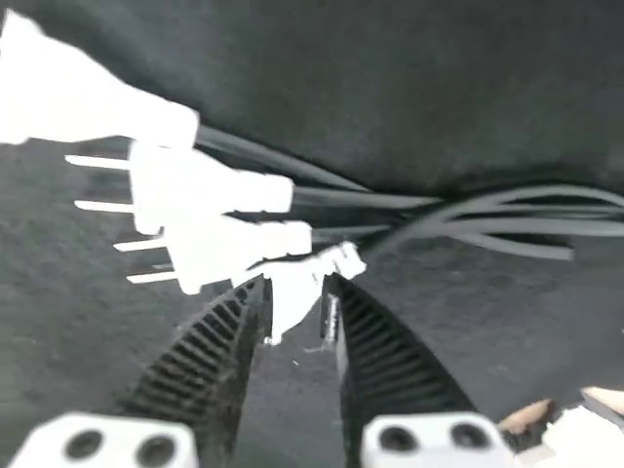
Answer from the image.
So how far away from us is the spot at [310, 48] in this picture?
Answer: 10.2cm
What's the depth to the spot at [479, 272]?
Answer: 15.8cm
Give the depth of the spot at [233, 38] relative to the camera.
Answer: 9.9cm
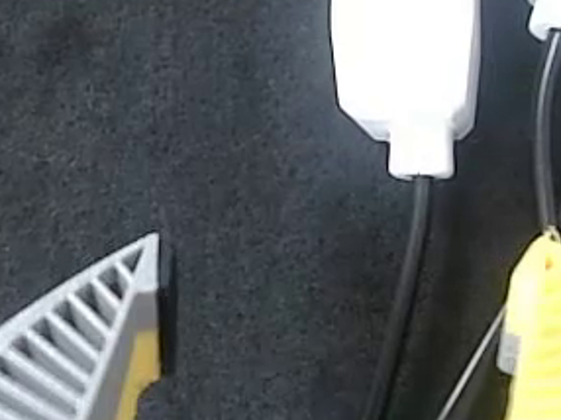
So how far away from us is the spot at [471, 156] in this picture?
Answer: 15.4cm
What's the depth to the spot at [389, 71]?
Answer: 13.4cm
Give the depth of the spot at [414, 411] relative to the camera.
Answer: 15.0cm
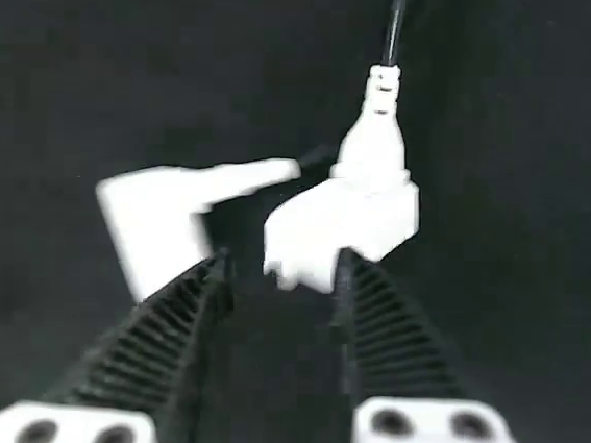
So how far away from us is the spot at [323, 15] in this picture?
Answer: 17.2cm
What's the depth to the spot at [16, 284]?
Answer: 16.8cm
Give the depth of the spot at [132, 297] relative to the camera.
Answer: 17.3cm
